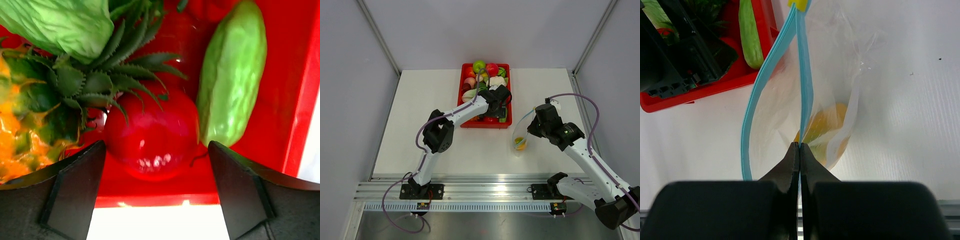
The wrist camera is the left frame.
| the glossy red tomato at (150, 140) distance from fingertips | 1.8 cm |
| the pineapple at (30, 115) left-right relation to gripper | left |
